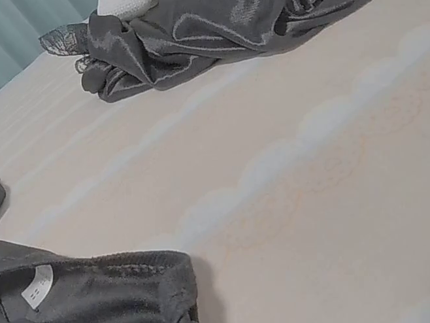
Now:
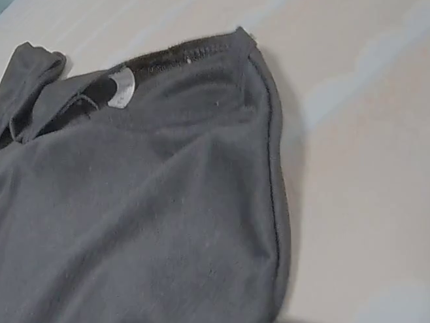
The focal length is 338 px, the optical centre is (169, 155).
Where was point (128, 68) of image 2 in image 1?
[45, 264]
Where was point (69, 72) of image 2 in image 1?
[3, 216]
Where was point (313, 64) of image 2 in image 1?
out of view
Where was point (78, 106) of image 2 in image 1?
out of view
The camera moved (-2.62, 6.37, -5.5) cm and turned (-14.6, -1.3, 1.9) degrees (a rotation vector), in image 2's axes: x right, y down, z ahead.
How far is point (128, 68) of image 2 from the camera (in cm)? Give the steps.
Same point in image 1: (45, 264)
Lens distortion: too large to triangulate
Estimated depth ≈ 20.3 cm
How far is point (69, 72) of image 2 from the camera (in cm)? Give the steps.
Same point in image 1: (3, 216)
Lens distortion: too large to triangulate
Estimated depth ≈ 29.3 cm
